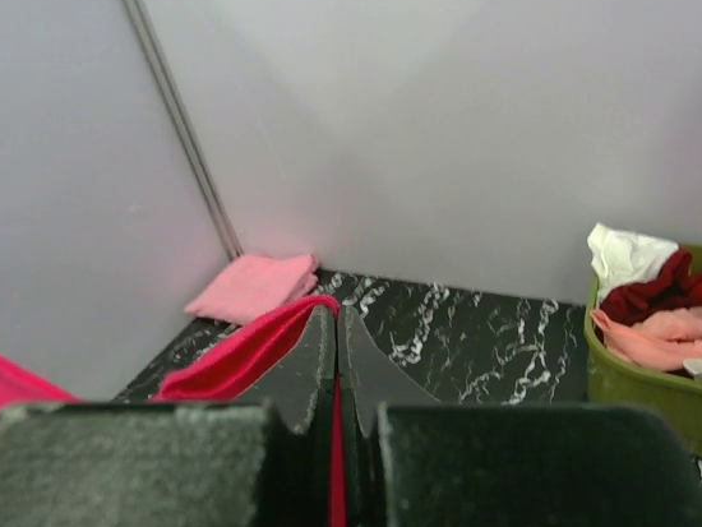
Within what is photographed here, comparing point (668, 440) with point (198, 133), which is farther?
point (198, 133)

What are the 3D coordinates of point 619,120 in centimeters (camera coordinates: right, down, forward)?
(37.5, -20.0, 69.4)

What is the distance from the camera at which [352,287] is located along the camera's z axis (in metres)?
1.10

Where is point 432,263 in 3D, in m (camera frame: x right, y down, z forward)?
(0.163, 0.000, 1.015)

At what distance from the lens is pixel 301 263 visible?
114.8 cm

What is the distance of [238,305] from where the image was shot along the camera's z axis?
1.08m

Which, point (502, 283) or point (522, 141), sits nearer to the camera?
point (522, 141)

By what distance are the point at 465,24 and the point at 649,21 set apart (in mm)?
231

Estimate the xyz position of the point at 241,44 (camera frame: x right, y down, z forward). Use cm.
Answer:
(-20.1, -40.4, 90.2)

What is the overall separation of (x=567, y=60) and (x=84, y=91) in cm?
81.8

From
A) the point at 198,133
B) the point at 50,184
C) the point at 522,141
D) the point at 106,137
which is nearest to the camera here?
the point at 522,141

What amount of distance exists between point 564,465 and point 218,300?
3.721ft

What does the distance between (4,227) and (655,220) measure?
103.8 centimetres

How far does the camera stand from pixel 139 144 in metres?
1.01

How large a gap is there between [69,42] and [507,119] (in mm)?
766

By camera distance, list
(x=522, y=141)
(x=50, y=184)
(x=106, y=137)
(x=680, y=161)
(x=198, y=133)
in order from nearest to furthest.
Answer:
(x=680, y=161), (x=522, y=141), (x=50, y=184), (x=106, y=137), (x=198, y=133)

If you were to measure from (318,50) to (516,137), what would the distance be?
0.36 meters

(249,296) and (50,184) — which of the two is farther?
(249,296)

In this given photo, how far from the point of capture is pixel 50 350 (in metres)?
0.90

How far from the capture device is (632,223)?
0.78 metres

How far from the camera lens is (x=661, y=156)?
697 millimetres

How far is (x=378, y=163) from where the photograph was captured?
92.3 centimetres

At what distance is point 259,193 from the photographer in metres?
1.12
